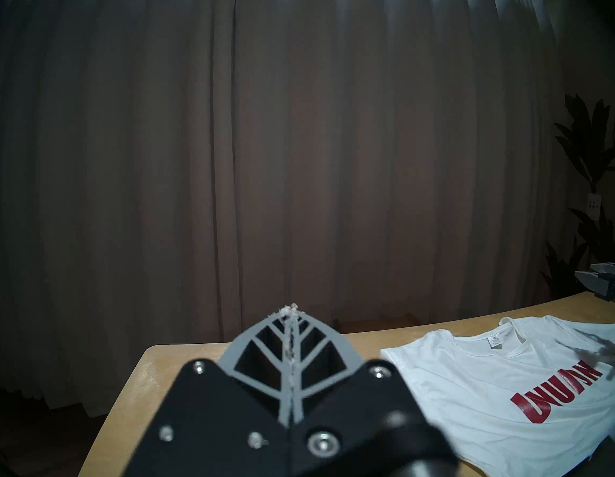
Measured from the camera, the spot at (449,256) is 119 cm away.
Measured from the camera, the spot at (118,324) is 92 cm away.
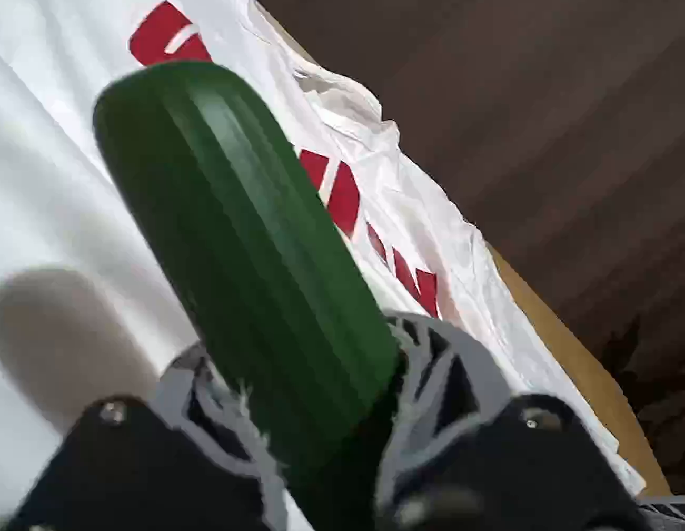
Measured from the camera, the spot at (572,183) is 114 cm away.
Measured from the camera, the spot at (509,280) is 53 cm away.
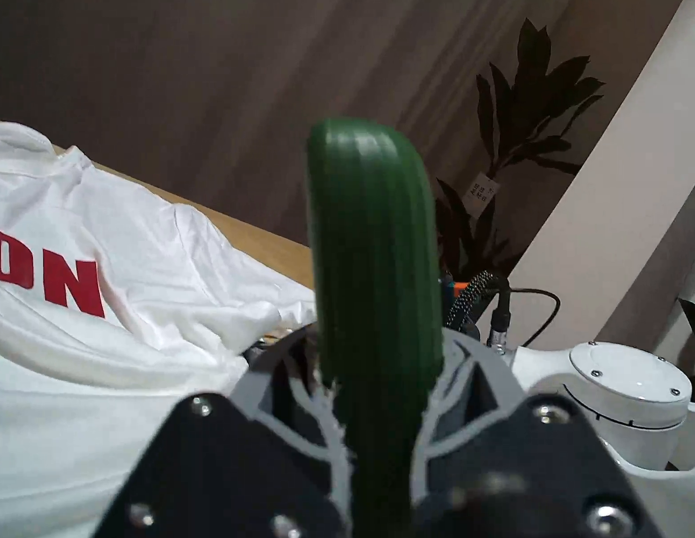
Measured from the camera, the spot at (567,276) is 80 cm away.
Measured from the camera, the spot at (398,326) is 9 cm away.
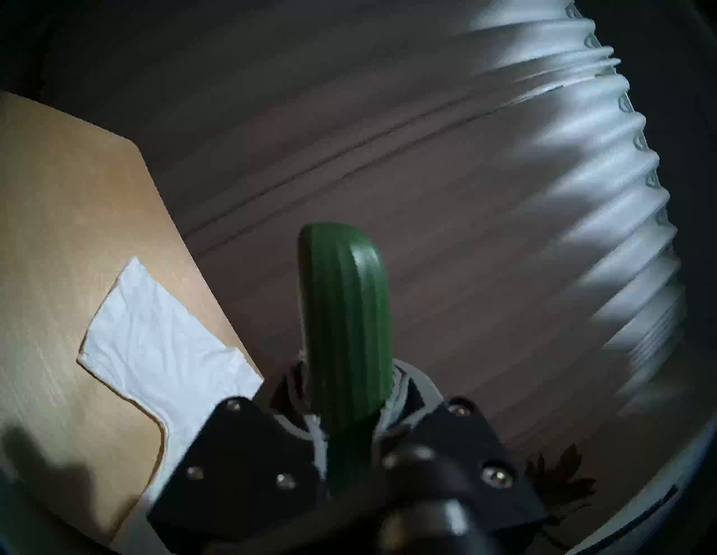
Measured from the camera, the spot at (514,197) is 108 cm away.
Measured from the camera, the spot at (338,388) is 8 cm away.
